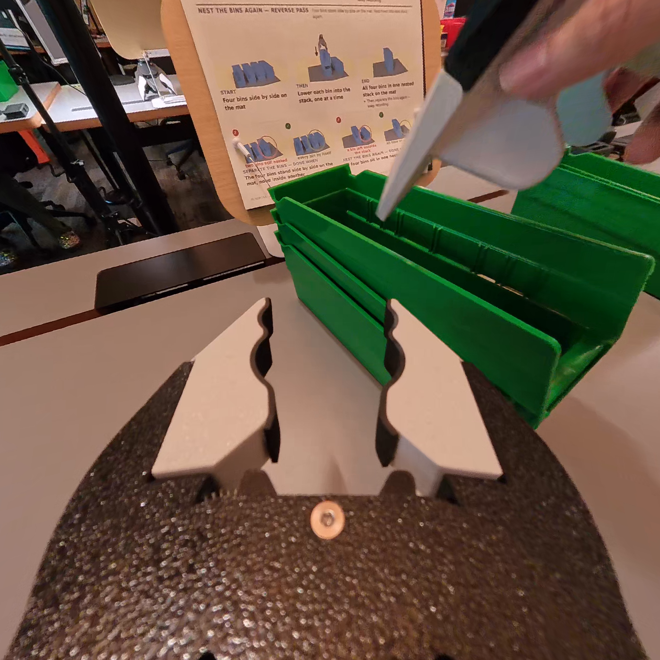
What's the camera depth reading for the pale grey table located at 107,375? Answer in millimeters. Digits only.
324

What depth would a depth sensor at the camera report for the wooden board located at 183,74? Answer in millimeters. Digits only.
290

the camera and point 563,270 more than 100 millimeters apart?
yes

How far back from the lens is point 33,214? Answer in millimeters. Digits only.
1571

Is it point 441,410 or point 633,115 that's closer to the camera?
point 441,410

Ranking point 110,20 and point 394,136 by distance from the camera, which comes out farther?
point 110,20

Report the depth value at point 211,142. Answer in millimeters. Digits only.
317

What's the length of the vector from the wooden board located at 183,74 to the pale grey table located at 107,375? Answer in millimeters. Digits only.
339

